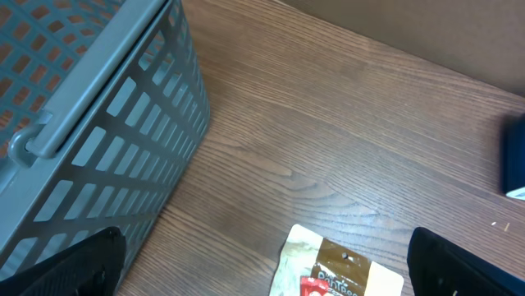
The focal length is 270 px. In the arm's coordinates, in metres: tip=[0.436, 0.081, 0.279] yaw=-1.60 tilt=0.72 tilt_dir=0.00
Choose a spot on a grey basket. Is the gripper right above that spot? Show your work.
Grey basket: pixel (101, 151)
Where the gripper would land: (266, 227)
Error right in the picture ≈ -0.114 m
Error up in the picture ≈ 0.053 m
Picture right, in the arm's axes = (cos(yaw), sin(yaw)) = (cos(-1.60), sin(-1.60)) = (-0.029, -1.000)
Picture up, in the arm's axes = (-sin(yaw), cos(yaw)) = (1.000, -0.029)
Move = error right · picture right + error up · picture up = -0.114 · (-0.029, -1.000) + 0.053 · (1.000, -0.029) = (0.056, 0.112) m
Target = tip + move = (0.436, 0.081) + (0.056, 0.112) = (0.492, 0.193) m
Distance to move = √(0.056² + 0.112²) = 0.125 m
Lined up (within 0.02 m)? 0.125 ≥ 0.02, so no
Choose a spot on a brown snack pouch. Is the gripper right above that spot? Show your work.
Brown snack pouch: pixel (314, 258)
Where the gripper would land: (266, 227)
Error right in the picture ≈ 0.062 m
Error up in the picture ≈ -0.038 m
Picture right, in the arm's axes = (cos(yaw), sin(yaw)) = (cos(-1.60), sin(-1.60)) = (-0.029, -1.000)
Picture up, in the arm's axes = (-sin(yaw), cos(yaw)) = (1.000, -0.029)
Move = error right · picture right + error up · picture up = 0.062 · (-0.029, -1.000) + (-0.038) · (1.000, -0.029) = (-0.040, -0.061) m
Target = tip + move = (0.436, 0.081) + (-0.040, -0.061) = (0.396, 0.020) m
Distance to move = √((-0.040)² + (-0.061)²) = 0.073 m
Lined up (within 0.02 m)? 0.073 ≥ 0.02, so no
